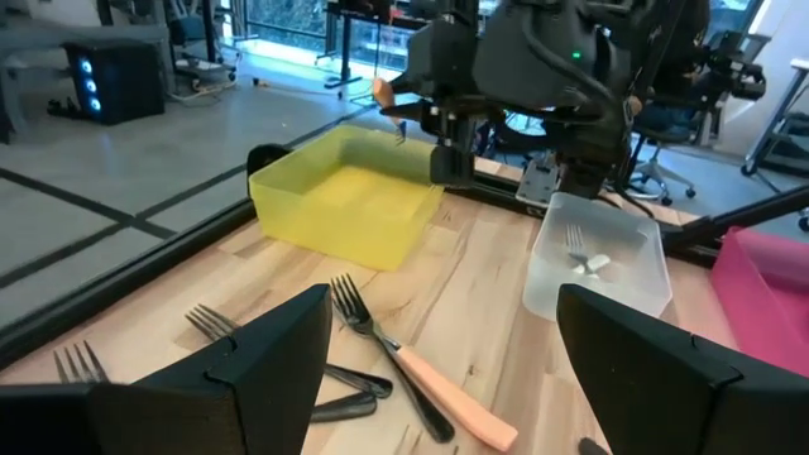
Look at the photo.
find the forward offset of the orange-handled fork near <478, 421> from the fingertips along the gripper's axis
I need it in cm.
Answer: For the fingertips to be even with the orange-handled fork near <478, 421>, the arm must advance 12.9 centimetres.
How far left/right must the TCP travel to sit in line with the orange-handled fork near <478, 421> (cm)?
Answer: The left/right displacement of the orange-handled fork near <478, 421> relative to the tool tip is 3.9 centimetres right.
